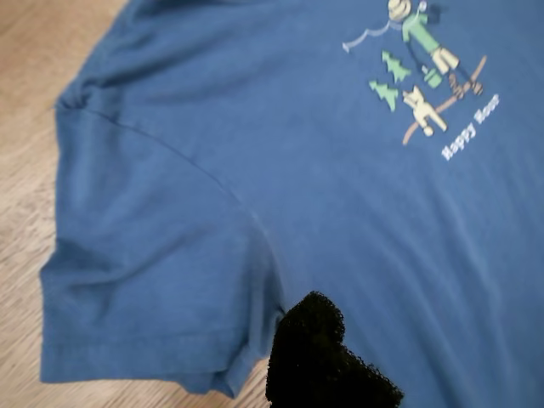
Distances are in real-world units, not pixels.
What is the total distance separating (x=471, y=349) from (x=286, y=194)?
189 mm

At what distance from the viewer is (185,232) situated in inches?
8.11

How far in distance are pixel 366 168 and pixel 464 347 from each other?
0.158 m

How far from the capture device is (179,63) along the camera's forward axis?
8.24 inches

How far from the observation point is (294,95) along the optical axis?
225 mm

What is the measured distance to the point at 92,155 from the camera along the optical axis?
0.197 m

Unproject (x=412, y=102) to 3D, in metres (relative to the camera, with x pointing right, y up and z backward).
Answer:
(0.113, 0.079, -0.240)

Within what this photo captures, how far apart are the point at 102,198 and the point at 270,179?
0.377ft

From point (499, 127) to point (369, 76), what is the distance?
12.3 cm

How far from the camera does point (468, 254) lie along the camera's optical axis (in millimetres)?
238

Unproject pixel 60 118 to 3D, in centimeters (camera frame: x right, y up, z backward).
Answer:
(-13.7, 5.3, -19.1)

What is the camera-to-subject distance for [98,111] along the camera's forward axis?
0.195m

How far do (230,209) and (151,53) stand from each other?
4.71 inches

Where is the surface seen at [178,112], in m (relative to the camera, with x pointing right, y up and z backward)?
(-0.067, 0.062, -0.210)

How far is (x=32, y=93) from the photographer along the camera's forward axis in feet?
0.640

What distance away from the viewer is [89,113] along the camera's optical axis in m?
0.194

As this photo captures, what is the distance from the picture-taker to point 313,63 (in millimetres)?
228

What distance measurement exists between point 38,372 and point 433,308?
0.909 feet
